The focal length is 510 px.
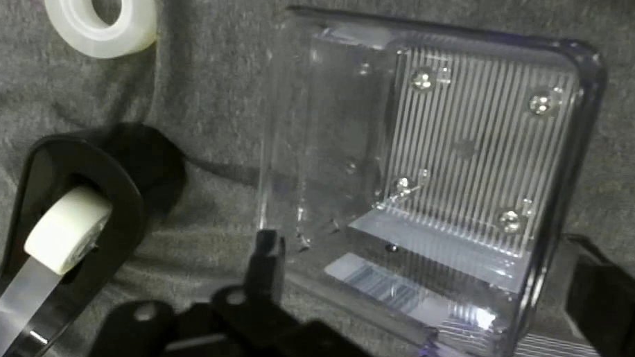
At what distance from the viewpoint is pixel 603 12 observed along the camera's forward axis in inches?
8.85

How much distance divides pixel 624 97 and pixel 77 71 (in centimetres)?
27.8

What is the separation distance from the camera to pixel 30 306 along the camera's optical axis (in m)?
0.26

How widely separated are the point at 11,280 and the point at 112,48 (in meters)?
0.13

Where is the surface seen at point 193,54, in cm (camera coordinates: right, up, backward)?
(-6.5, 6.4, -26.9)

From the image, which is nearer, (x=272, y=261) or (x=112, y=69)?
(x=272, y=261)

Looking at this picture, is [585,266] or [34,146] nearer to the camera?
[585,266]

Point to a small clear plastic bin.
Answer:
[468,145]

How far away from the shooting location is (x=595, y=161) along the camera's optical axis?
244 mm

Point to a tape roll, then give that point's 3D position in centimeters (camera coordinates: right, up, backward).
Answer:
[142,6], at (-8.8, 8.7, -26.2)

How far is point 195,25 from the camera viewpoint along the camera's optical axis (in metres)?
0.26

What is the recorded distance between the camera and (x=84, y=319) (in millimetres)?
330

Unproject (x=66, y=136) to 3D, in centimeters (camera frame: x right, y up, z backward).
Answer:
(-11.0, 1.8, -22.8)

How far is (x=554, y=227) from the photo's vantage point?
0.18m

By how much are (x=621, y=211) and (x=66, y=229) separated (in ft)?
0.88

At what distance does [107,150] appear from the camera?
235 millimetres

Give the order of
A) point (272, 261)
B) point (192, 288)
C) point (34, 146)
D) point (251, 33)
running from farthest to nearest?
point (192, 288), point (251, 33), point (34, 146), point (272, 261)

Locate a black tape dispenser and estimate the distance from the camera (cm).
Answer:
(144, 160), 25.6 cm

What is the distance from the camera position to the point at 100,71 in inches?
11.09

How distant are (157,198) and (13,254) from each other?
0.267ft
